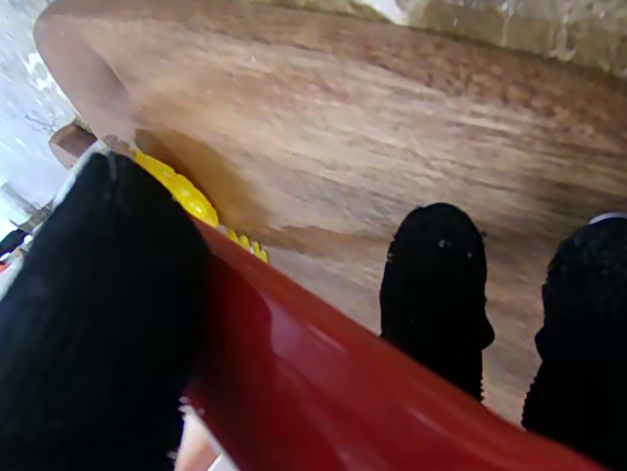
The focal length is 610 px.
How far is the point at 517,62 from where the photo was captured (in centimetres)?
10.7

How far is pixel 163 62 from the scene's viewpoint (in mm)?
176

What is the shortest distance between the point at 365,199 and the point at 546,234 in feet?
0.166

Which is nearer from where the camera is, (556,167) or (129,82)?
(556,167)

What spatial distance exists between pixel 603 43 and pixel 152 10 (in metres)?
0.113

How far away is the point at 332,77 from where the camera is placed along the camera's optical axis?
131 millimetres

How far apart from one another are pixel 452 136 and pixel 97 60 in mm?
131

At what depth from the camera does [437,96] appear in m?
0.112

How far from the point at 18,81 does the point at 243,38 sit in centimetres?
22.1

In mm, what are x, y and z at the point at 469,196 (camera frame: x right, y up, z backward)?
(34, 8, -130)

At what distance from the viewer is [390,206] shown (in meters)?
0.154

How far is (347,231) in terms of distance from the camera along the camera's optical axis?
17.8 centimetres

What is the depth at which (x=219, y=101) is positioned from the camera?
0.171 meters

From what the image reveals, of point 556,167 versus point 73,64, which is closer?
point 556,167

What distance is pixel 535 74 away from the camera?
4.08 inches

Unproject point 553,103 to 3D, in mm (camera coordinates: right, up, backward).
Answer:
(39, 21, -99)

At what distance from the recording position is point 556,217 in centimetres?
11.6

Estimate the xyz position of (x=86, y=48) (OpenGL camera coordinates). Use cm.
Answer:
(-6.8, 5.6, -20.1)

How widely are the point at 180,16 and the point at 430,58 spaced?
0.072 m

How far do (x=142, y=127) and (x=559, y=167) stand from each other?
0.507 ft
